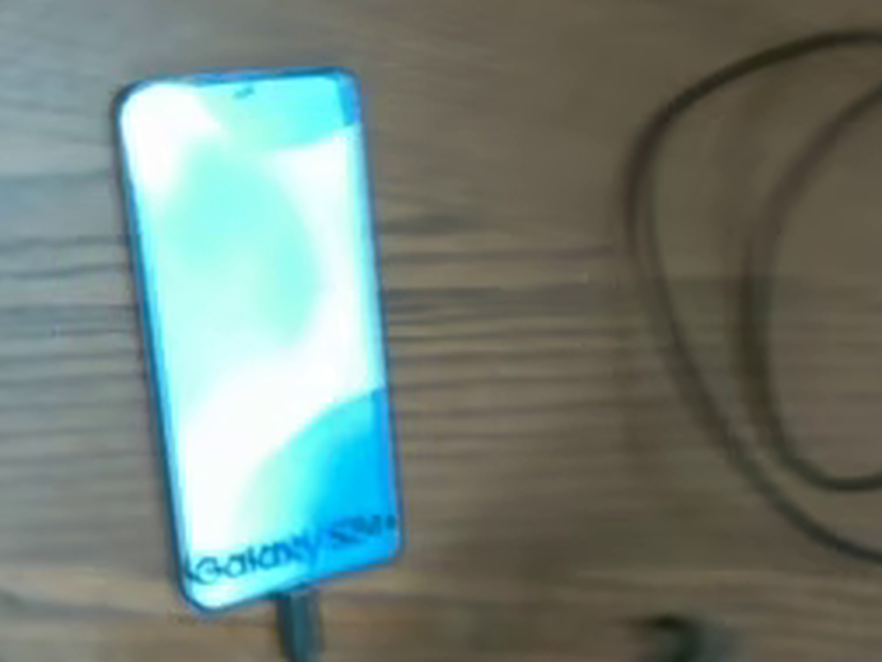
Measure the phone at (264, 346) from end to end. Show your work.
Actual span ≈ 15.7 cm
Edges: (234, 74), (291, 589)
Span in pixels = sqrt((291 - 234)^2 + (589 - 74)^2) = 518 px
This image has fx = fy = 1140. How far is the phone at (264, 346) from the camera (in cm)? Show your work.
Depth = focal length * actual span / span in pixels = 1140 * 15.7 / 518 = 34.6 cm
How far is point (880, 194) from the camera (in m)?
0.472
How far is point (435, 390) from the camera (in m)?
0.381
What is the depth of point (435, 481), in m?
0.383
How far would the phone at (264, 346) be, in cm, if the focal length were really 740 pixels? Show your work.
Depth = focal length * actual span / span in pixels = 740 * 15.7 / 518 = 22.4 cm
